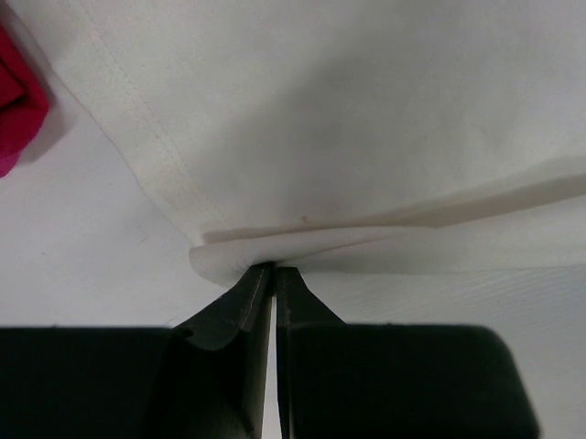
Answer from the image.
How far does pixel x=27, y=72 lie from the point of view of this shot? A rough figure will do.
11 cm.
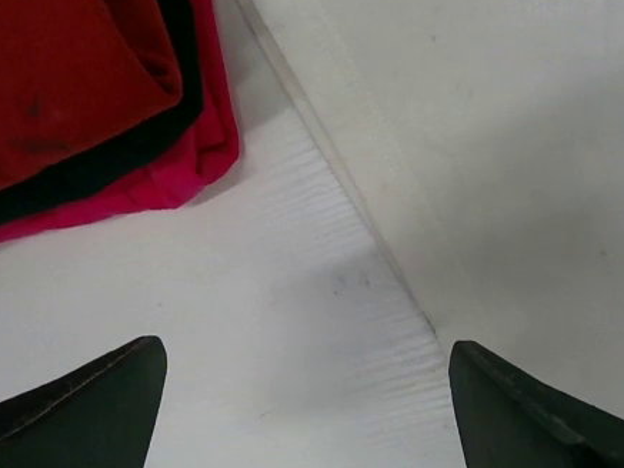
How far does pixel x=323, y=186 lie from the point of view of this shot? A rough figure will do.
21 cm.
